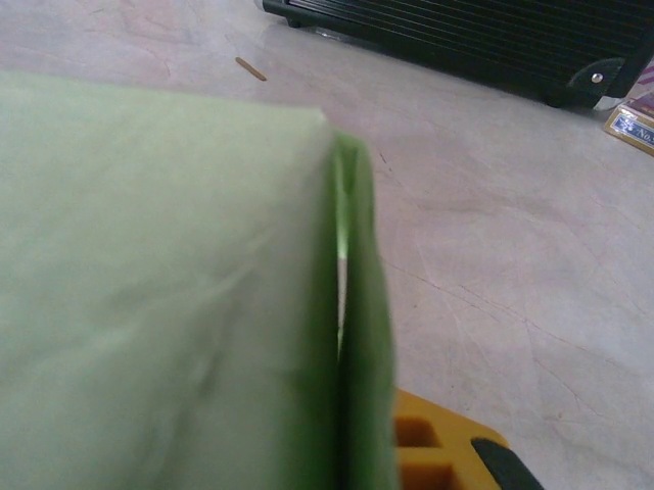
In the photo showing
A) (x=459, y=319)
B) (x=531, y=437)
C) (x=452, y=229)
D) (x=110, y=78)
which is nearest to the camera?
(x=531, y=437)

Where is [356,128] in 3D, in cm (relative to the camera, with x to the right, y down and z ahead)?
(2.1, -7.4, 25.2)

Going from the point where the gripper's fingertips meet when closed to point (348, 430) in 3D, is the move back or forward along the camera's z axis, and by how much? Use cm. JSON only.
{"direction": "back", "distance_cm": 2.7}

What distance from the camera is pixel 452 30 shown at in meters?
0.286

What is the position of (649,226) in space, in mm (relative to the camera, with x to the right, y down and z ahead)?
(177, -11, 215)

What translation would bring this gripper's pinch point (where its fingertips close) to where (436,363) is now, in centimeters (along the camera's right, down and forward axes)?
(4.1, 0.9, 5.7)

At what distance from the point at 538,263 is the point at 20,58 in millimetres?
346

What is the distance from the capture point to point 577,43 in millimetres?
256

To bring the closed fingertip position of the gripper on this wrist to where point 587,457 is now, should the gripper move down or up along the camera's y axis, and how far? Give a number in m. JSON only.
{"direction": "down", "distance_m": 0.035}

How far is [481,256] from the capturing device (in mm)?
188

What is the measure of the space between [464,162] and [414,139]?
3.4 cm

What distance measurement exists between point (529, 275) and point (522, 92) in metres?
0.180

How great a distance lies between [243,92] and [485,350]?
218mm

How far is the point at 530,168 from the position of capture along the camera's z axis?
0.241 m

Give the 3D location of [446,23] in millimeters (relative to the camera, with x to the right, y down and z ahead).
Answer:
(89, -160, 285)

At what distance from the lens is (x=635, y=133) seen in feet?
0.875

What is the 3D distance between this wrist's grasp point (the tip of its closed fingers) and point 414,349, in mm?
69

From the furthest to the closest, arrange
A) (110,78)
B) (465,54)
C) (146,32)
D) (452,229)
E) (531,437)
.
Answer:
(146,32), (465,54), (110,78), (452,229), (531,437)

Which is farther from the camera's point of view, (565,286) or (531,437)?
(565,286)

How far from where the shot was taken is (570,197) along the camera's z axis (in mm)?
225

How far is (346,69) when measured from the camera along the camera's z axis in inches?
12.07

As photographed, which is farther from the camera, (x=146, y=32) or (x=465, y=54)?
(x=146, y=32)

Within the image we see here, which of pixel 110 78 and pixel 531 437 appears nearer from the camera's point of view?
pixel 531 437

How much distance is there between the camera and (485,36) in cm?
27.8

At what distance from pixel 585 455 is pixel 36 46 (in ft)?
1.298

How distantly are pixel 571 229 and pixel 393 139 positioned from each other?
11.1 centimetres

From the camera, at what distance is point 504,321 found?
0.542ft
